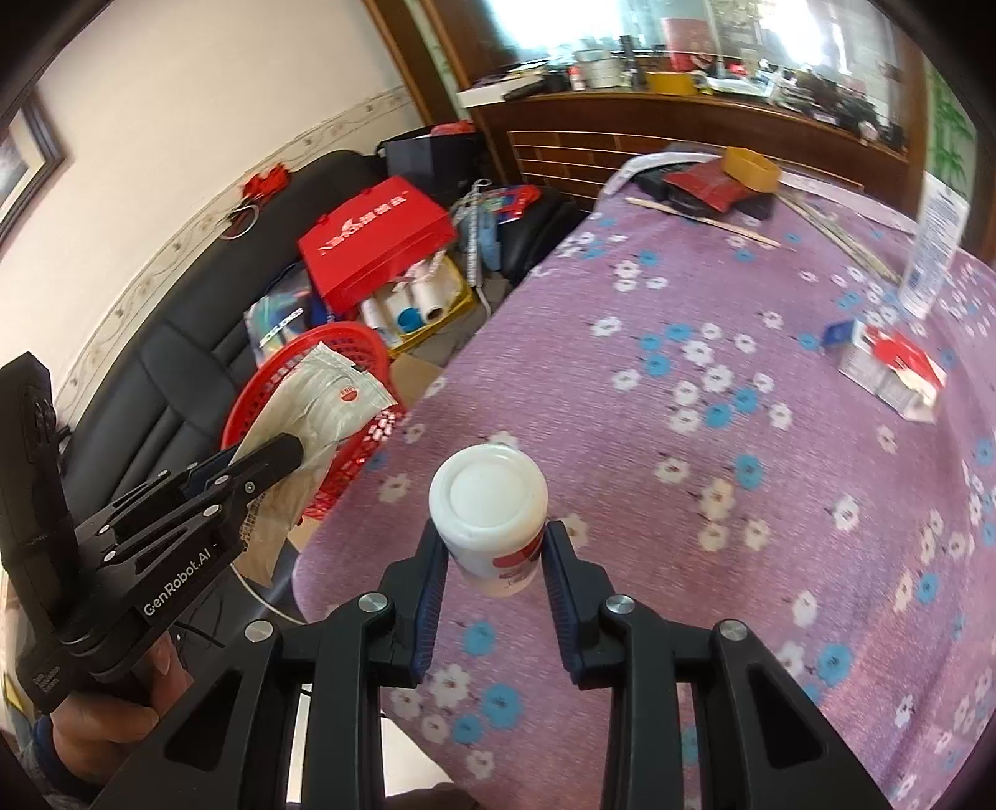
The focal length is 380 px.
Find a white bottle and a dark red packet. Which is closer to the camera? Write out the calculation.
White bottle: pixel (489, 505), depth: about 9.6 cm
Dark red packet: pixel (710, 184), depth: about 30.9 cm
Comparison: 9.6 < 30.9
Closer to the camera: white bottle
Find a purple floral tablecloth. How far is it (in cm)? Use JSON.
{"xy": [716, 300], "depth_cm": 28.1}
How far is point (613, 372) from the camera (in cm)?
27.6
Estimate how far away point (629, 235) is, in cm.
35.6
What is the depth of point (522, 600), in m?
0.207
